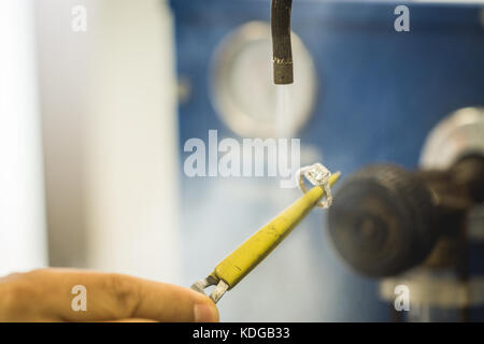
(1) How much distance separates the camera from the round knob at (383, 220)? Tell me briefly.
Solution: The depth is 39.4cm.
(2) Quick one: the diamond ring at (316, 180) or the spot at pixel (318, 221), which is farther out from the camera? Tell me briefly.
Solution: The spot at pixel (318, 221) sits farther back.
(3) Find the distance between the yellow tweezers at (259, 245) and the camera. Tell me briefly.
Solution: It's 32.0cm away.
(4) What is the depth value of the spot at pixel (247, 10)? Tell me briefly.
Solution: About 45.7cm from the camera.
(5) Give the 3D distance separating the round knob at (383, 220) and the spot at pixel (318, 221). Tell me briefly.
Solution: Just about 4.4cm.
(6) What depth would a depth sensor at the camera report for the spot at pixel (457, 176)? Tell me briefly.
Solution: That's 45.3cm.
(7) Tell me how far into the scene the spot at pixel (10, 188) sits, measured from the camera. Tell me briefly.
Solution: 40.9cm, roughly.
